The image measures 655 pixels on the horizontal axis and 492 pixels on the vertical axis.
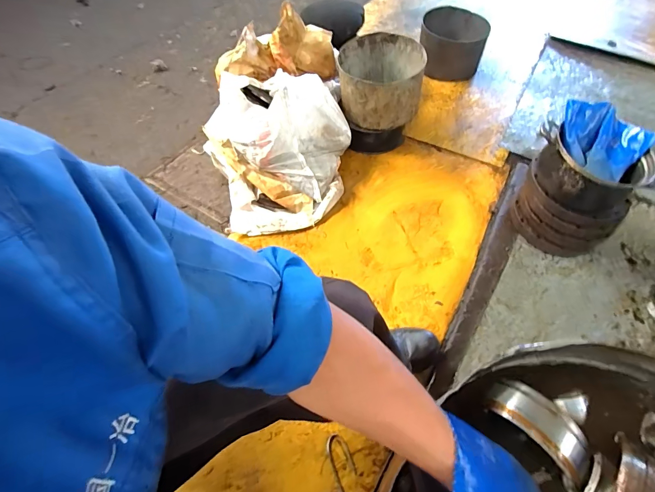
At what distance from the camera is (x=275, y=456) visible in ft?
2.639

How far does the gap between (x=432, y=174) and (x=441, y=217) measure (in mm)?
192

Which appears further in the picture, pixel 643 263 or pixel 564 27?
pixel 564 27

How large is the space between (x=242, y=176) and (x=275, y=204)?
5.31 inches

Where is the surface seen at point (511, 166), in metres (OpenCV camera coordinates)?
(0.643, -0.279, 1.204)

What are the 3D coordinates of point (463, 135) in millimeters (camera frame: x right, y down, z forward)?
(522, -425, 1325)

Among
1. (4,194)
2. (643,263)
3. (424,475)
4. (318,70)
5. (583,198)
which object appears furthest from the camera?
(318,70)

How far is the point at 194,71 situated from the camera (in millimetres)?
1625

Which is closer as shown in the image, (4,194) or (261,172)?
(4,194)

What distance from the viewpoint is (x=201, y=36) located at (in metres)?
1.803

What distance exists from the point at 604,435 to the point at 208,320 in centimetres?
53.7

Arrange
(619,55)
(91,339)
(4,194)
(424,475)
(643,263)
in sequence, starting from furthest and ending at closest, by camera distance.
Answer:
(619,55) → (643,263) → (424,475) → (91,339) → (4,194)

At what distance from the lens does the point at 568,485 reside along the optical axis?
1.442 ft

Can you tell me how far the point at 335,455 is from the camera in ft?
2.625

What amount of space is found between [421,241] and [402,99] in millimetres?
460

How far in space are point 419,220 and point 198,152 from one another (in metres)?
0.846

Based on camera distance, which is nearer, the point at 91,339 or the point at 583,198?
the point at 91,339

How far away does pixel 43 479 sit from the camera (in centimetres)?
20.4

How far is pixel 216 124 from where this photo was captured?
1.099m

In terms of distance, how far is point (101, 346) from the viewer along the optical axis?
0.641ft

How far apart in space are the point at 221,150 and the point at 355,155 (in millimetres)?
469

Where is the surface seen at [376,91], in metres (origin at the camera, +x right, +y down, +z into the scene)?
(0.154, -0.480, 1.077)

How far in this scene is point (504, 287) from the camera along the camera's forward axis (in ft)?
3.074
